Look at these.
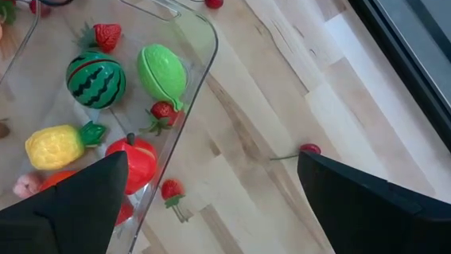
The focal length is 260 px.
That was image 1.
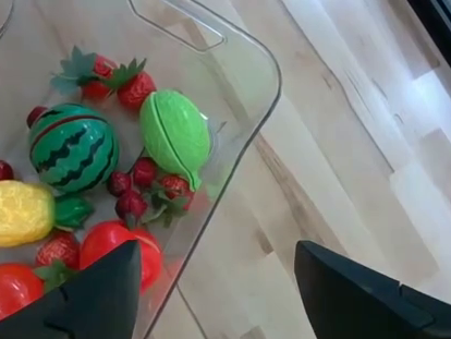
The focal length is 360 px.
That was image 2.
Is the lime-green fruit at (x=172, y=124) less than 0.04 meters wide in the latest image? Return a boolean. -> false
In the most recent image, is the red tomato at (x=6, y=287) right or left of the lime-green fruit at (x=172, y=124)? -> left
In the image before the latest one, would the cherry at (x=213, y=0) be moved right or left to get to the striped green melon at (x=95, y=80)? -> left
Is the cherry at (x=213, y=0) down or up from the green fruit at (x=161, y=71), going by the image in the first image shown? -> up
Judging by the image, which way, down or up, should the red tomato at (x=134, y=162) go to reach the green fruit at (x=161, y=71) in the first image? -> up
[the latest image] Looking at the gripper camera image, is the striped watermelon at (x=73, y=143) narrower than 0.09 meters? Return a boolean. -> true
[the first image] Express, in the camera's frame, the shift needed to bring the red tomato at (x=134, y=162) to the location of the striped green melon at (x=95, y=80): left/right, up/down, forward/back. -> left 0.041 meters, then up 0.084 meters, then forward 0.004 meters
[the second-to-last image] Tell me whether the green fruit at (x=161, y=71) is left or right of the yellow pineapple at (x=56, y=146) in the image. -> right
